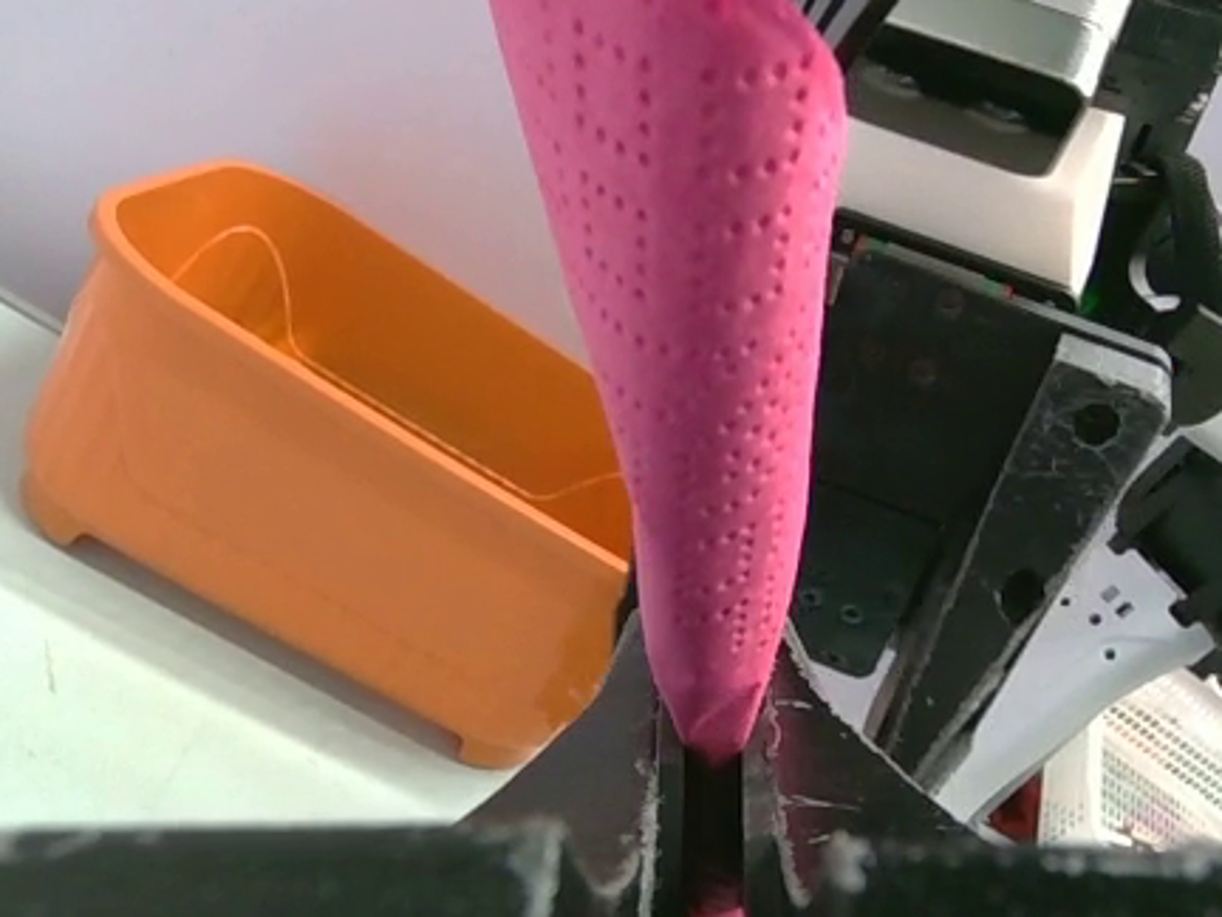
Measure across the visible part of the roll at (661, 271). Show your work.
Physical size ≈ 1.9 cm
Opposite edges: (570, 294), (831, 229)
Size in the image = √((831 - 570)² + (294 - 229)²) = 269 px
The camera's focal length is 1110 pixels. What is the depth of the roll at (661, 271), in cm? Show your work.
Depth = focal length · physical size / size in the image = 1110 · 1.9 / 269 = 7.8 cm
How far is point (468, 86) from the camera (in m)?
0.725
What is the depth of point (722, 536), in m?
0.086
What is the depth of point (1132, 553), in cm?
52.7
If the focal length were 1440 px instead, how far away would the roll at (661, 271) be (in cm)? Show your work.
Depth = focal length · physical size / size in the image = 1440 · 1.9 / 269 = 10.2 cm
